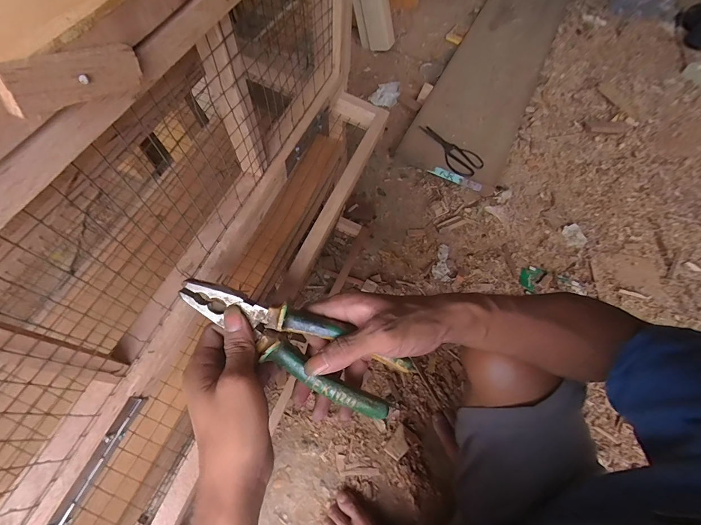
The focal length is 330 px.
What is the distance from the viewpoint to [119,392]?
0.840 ft

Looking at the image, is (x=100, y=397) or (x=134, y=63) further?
(x=100, y=397)

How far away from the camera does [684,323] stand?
0.750 meters

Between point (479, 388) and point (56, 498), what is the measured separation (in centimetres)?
37.6

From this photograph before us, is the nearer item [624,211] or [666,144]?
[624,211]

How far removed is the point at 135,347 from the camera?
0.268 meters

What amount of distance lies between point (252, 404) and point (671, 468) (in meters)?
0.306

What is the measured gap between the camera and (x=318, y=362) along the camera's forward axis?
9.70 inches

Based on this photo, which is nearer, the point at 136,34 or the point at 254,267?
the point at 136,34

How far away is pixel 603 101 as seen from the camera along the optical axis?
110.1 cm

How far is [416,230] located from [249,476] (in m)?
0.709

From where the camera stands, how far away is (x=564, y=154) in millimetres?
977

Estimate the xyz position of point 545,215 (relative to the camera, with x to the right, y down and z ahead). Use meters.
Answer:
(0.519, -0.125, 0.875)

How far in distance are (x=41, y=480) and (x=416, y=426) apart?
0.583m

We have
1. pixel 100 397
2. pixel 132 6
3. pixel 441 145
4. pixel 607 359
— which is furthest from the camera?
pixel 441 145

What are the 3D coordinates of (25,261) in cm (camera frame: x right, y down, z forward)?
(-33.3, -0.1, 33.6)

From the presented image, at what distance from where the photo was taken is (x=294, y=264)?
354 millimetres

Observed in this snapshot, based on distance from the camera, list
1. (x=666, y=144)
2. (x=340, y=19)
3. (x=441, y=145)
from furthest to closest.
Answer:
1. (x=666, y=144)
2. (x=441, y=145)
3. (x=340, y=19)

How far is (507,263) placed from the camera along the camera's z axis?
0.809 meters

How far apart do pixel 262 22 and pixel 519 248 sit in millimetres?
727

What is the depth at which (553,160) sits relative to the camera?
971 millimetres

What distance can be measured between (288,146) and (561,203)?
83.3 cm

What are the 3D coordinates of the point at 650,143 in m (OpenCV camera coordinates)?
(0.922, -0.365, 1.009)
